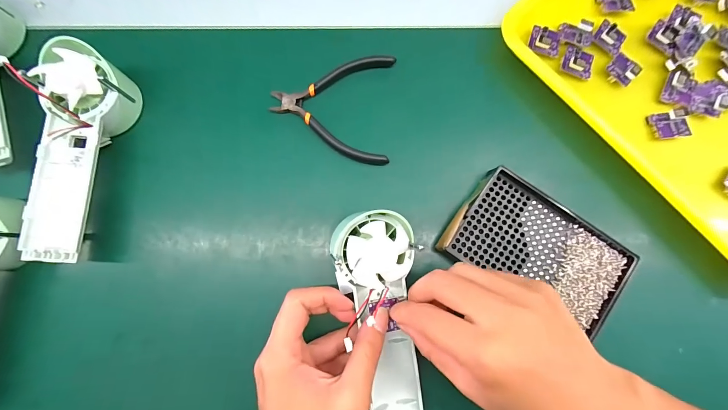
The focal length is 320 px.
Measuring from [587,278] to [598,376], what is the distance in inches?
4.06

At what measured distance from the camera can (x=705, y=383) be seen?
0.874ft

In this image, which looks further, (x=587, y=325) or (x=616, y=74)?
(x=616, y=74)

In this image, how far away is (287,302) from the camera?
0.730 feet

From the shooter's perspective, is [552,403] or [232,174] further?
[232,174]

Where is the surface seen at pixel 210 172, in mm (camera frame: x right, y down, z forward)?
(-140, -29, 289)

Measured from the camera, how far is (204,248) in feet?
0.926

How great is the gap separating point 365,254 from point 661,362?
0.893 feet

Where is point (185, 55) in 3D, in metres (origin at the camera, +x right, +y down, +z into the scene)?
(-0.163, -0.137, 0.288)

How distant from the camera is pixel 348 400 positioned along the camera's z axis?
7.66 inches

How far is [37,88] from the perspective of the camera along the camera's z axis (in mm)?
255

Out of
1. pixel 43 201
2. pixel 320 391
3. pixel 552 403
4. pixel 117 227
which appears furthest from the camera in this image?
pixel 117 227

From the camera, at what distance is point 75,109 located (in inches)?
10.29

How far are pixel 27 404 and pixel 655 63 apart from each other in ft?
2.115

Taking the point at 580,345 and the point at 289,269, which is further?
the point at 289,269

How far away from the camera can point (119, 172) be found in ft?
0.961

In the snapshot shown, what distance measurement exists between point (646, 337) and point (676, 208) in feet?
0.373

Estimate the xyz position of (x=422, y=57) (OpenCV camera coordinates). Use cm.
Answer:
(5.6, -14.0, 30.0)

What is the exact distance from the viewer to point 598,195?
290mm

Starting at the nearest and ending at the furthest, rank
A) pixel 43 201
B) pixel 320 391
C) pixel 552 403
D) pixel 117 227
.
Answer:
pixel 552 403 → pixel 320 391 → pixel 43 201 → pixel 117 227

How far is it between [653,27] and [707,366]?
1.011 ft

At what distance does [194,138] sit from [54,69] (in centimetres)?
10.9

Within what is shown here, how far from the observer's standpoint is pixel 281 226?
0.283 m
